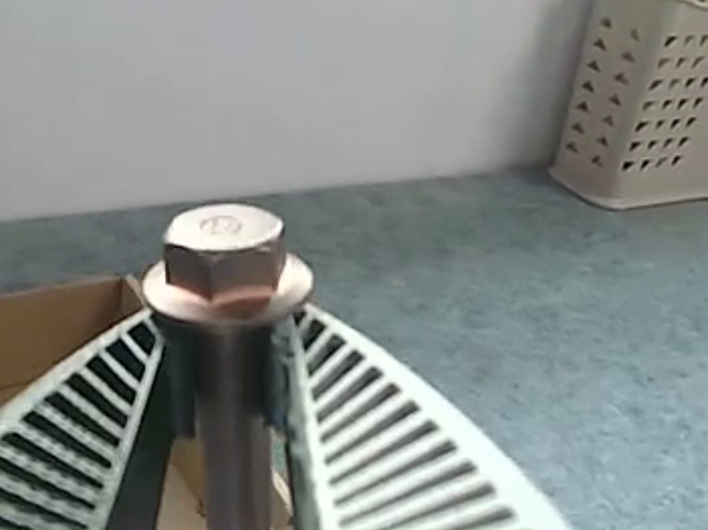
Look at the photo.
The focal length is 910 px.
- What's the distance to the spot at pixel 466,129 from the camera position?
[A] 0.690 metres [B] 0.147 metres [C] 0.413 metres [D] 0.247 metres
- [A]
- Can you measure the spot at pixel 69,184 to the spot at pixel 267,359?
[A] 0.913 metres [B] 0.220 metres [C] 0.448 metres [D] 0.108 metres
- [C]
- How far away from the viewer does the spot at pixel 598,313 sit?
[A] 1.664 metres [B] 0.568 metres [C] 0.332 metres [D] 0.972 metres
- [B]
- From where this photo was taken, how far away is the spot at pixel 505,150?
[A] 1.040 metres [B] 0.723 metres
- [B]
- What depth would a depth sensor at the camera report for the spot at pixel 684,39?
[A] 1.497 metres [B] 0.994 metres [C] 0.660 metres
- [C]
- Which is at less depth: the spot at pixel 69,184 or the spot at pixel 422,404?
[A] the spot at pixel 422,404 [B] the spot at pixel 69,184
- [A]
